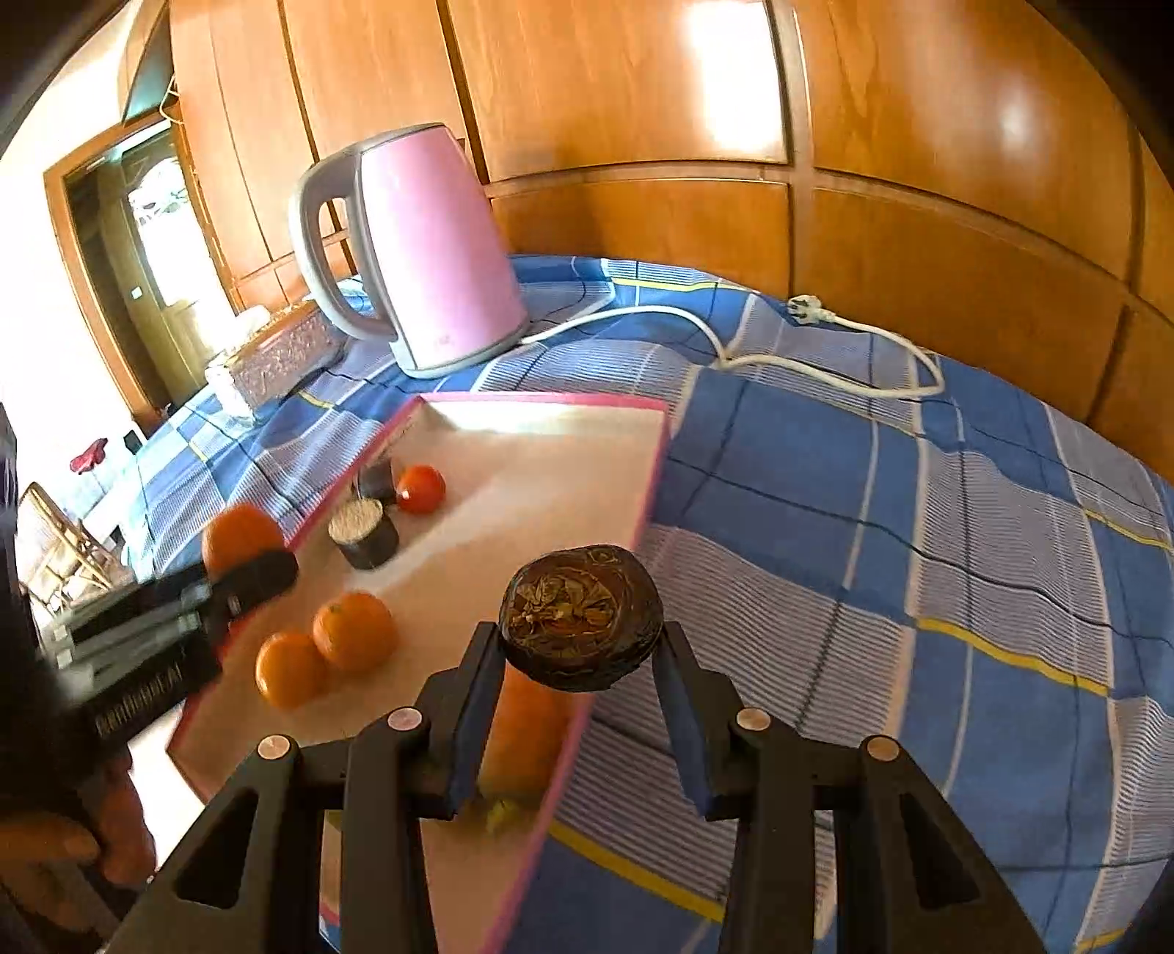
Tell me the width of the dark round fruit seen at <580, 617> in the real world. In cm, please. Return JSON.
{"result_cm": 4}
What's the distance to the orange seen at <356, 634> from the camera position? In cm, please. Return JSON.
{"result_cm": 18}
Seen from the camera, which is farther off, the tray seen at <540, 472> or the dark round fruit seen at <580, 617>? Return JSON.
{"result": "tray"}
I want to know how far the dark round fruit seen at <580, 617> is from the orange seen at <356, 634>. In cm, please. Return JSON.
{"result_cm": 12}
